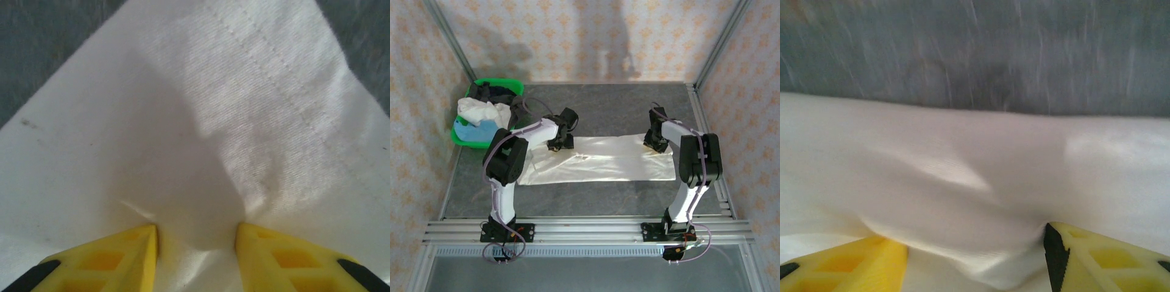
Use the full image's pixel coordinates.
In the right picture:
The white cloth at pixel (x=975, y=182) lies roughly 0.021 m from the fingertips.
